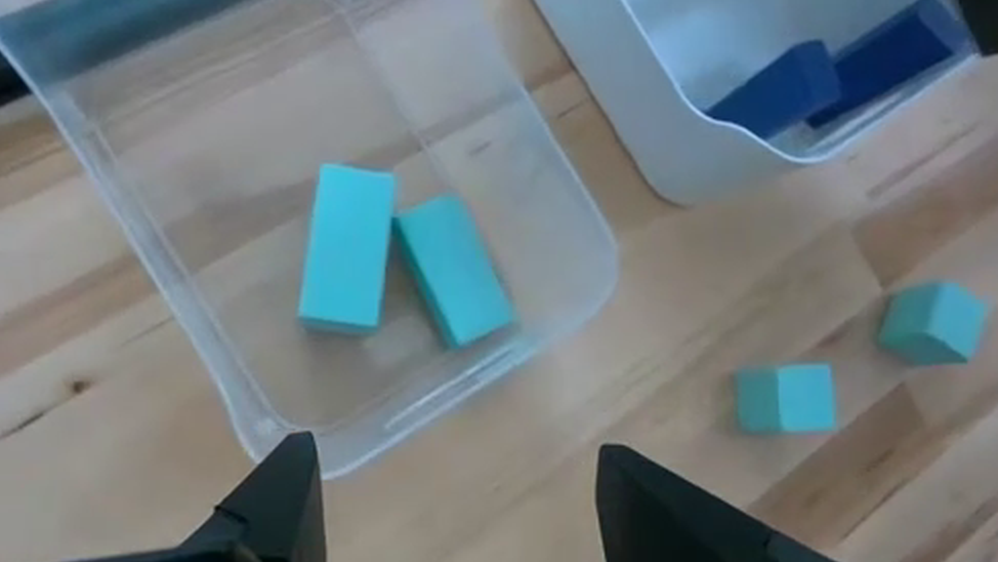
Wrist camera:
Someone wants to drag the teal block located at column 343, row 282 to the teal cube located at column 931, row 333. Do they drag it right or left in the picture?
right
Is the width of the teal block located at column 343, row 282 smaller than 0.05 meters? Yes or no?
yes
